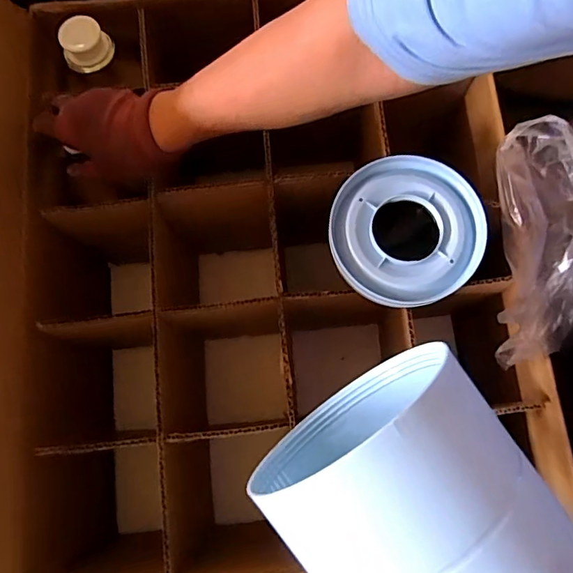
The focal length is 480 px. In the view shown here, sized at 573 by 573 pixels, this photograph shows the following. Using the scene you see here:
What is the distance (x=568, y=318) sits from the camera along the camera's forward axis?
0.38 meters

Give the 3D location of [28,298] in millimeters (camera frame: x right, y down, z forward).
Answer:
(-289, 14, 534)

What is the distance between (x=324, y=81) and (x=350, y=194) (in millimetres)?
118

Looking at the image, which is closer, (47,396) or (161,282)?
(161,282)

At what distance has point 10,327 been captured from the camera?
51.9 cm

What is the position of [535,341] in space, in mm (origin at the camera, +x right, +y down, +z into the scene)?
(204, 45, 390)

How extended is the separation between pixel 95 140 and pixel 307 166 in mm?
337

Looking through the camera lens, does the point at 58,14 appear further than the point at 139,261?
No

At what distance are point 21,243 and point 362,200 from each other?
37.3 centimetres

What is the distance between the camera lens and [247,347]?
676 mm

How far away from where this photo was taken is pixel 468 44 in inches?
9.95

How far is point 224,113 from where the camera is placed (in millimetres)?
371

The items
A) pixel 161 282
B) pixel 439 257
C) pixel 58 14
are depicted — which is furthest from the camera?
pixel 58 14

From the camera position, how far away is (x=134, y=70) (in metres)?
0.54

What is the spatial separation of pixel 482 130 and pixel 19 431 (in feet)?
1.87

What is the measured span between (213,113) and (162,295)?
17.5 cm

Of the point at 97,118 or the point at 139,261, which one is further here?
the point at 139,261

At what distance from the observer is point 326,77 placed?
12.74 inches

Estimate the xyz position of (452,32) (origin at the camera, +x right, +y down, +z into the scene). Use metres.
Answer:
(0.088, -0.134, 0.251)

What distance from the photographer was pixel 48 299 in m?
0.59

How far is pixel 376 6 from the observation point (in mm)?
270

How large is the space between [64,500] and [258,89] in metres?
0.45

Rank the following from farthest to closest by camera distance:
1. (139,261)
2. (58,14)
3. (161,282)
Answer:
(139,261) > (58,14) > (161,282)
